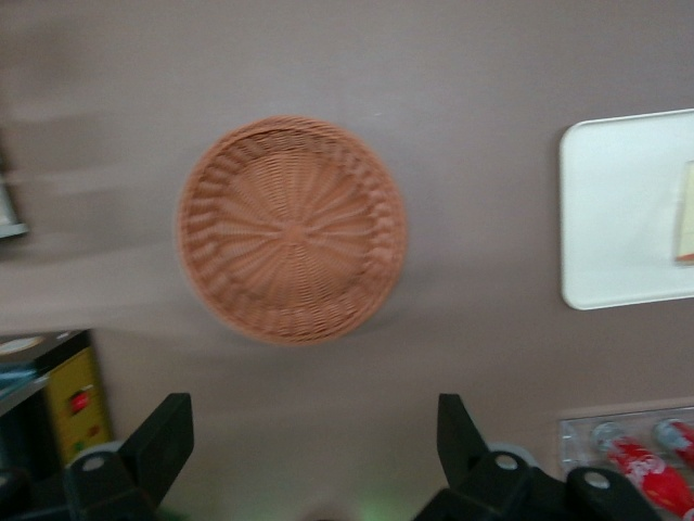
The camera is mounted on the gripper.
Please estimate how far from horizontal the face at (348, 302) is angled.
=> 47°
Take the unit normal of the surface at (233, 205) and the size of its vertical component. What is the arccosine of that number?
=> 3°
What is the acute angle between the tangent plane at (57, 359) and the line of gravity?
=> 0°
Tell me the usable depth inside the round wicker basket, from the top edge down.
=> 45 mm
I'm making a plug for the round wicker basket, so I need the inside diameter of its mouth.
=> 275 mm
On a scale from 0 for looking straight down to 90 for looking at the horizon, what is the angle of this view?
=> 11°
